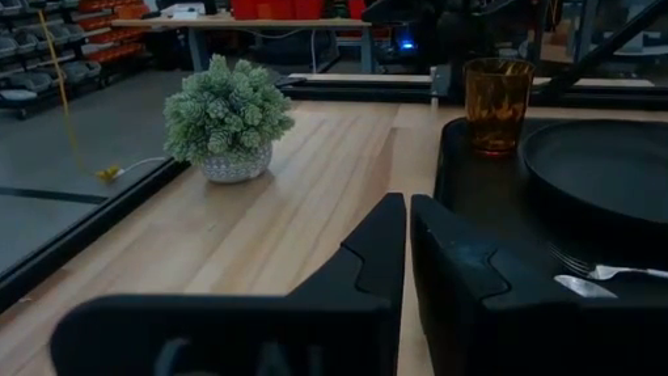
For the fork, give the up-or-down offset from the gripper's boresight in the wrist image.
down: 16.1 centimetres
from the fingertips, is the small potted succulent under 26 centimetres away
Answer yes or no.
no
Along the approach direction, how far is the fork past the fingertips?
19.3 centimetres
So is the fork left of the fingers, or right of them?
right
